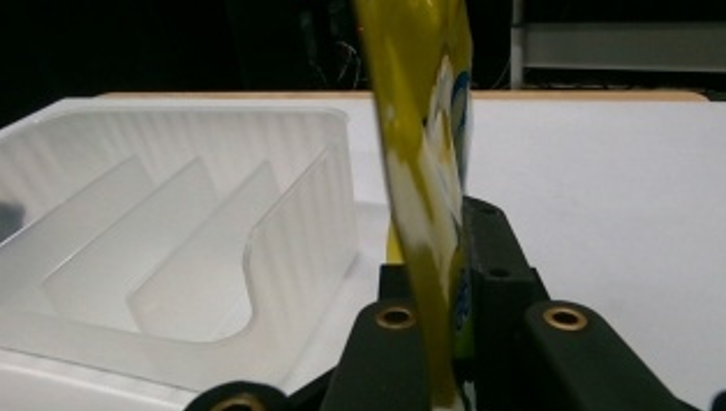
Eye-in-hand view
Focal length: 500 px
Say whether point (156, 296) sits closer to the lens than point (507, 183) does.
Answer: yep
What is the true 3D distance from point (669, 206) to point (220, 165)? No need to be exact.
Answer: Looks like 29 cm.
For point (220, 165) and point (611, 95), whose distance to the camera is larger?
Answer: My answer is point (611, 95).
